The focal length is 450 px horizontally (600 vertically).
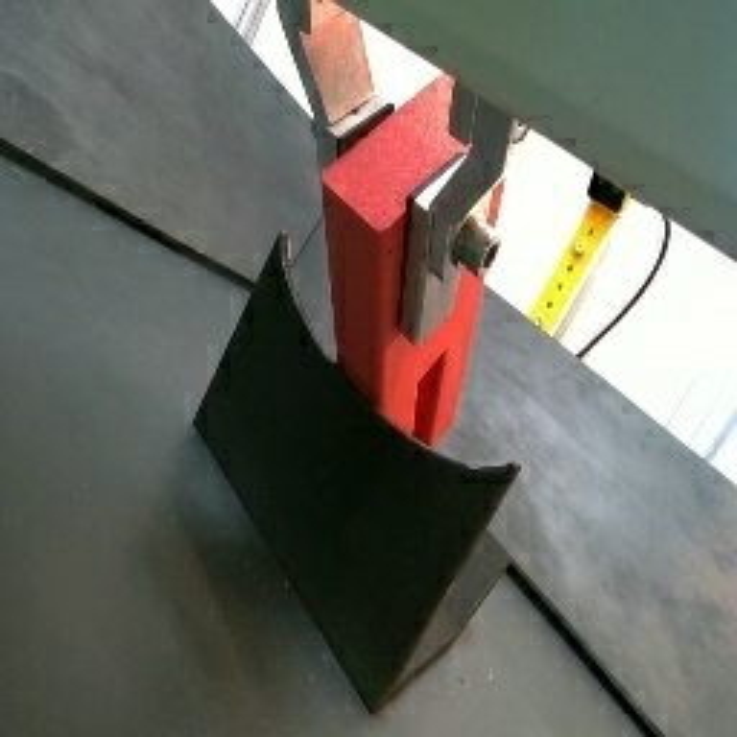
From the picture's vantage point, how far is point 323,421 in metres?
0.166

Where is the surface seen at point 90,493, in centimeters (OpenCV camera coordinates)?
(-8.0, 2.7, 13.2)

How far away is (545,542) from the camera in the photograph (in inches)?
13.64

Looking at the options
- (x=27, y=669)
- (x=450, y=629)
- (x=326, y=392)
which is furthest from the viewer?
(x=450, y=629)

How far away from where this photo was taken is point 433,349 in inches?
6.30

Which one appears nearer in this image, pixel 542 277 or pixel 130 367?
pixel 130 367

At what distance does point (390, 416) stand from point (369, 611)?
0.050 metres

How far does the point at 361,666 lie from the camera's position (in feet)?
0.480

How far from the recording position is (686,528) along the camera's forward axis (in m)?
0.359

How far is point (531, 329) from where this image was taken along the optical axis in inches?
18.97

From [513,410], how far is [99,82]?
0.399 meters

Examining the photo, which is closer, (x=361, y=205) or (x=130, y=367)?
(x=361, y=205)

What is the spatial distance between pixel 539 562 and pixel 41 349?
0.327 meters

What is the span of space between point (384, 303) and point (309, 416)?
0.202ft

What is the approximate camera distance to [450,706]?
170 millimetres

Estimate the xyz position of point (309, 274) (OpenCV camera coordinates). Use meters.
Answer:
(-0.057, -0.083, 0.516)

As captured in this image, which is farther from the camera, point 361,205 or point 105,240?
point 105,240

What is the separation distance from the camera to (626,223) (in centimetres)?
55.9

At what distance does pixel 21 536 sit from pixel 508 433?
1.194 ft

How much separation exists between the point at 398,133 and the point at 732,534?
400mm

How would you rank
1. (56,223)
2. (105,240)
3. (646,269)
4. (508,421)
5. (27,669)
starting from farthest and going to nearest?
(646,269) > (508,421) > (105,240) > (56,223) > (27,669)

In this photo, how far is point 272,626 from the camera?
142 mm

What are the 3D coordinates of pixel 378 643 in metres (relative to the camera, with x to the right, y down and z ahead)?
(0.006, 0.066, 0.145)
